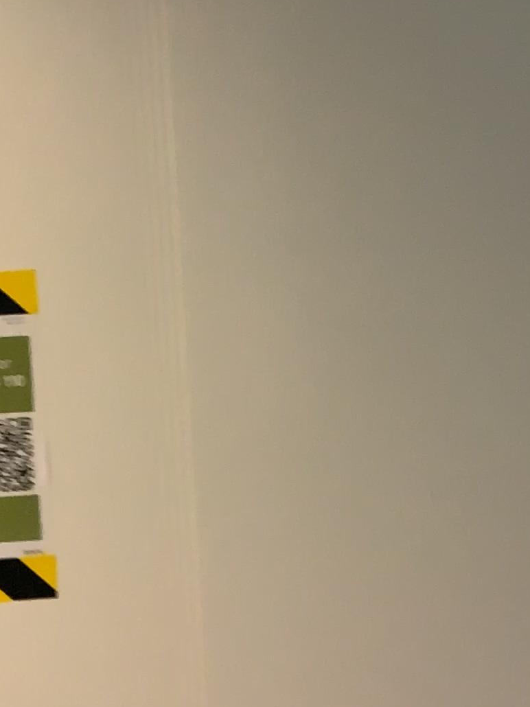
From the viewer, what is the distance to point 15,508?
1228 millimetres

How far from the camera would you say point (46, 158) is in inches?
47.6

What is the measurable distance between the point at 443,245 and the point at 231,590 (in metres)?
0.45

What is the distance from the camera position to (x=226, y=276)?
1.22 metres

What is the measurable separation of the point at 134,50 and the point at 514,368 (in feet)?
1.80

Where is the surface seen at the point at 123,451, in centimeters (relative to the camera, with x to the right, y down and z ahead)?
(-16, 11, 123)

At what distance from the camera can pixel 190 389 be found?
48.3 inches

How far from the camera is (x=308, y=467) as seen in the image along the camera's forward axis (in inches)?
48.4

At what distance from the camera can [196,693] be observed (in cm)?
124

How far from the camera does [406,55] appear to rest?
3.95ft

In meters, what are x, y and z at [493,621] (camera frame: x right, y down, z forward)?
(0.26, 0.30, 1.23)

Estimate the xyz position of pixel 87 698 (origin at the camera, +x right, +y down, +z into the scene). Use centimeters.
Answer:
(-20, 39, 124)

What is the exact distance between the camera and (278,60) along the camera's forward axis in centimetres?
120

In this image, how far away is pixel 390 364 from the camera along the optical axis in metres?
1.22
